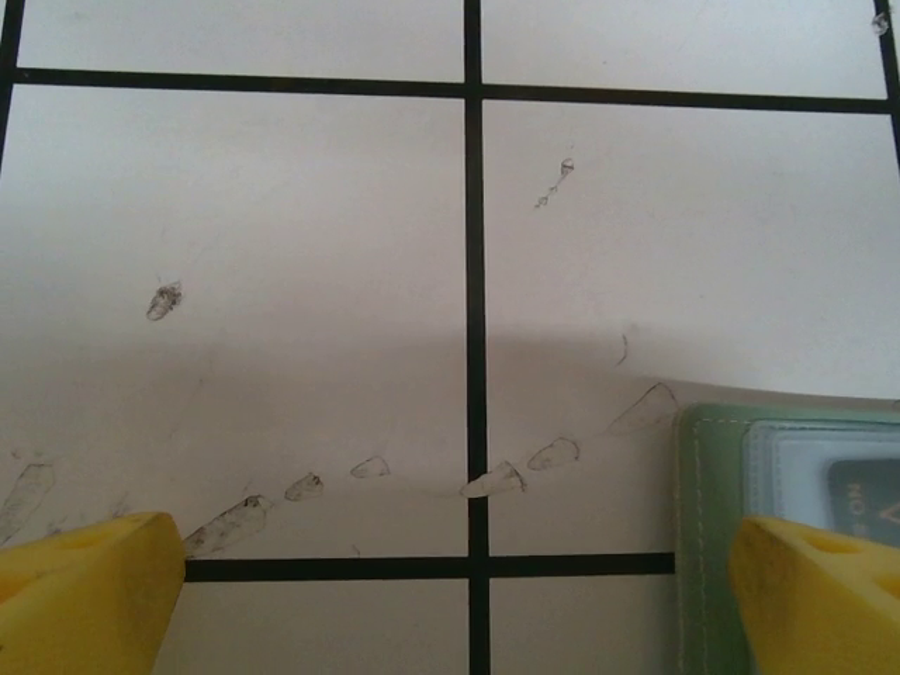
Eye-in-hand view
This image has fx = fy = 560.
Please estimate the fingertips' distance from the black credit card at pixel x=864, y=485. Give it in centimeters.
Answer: 8
